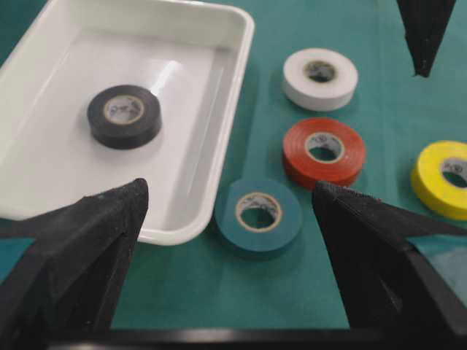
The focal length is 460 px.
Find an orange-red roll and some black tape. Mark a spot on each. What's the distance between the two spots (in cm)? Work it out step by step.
Orange-red roll: pixel (325, 133), depth ≈ 42.5 cm
Black tape: pixel (124, 114), depth ≈ 44.6 cm
Offset in the image plane ≈ 18.9 cm
Depth offset = 44.6 − 42.5 = 2.1 cm
Total distance = √(offset in the image plane² + depth offset²) = √(18.9² + 2.1²) = 19.0 cm
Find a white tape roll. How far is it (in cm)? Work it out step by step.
Position in the image: (319, 76)
Edge pixels: (284, 79), (357, 79)
Size in the image = 357 − 284 = 73 px
Real size ≈ 7.4 cm
Depth = focal length × real size / size in the image = 460 × 7.4 / 73 = 46.6 cm
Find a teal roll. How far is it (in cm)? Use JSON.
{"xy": [266, 195], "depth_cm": 38.0}
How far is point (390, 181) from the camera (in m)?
0.42
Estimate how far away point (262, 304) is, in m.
0.34
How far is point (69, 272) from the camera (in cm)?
9.7
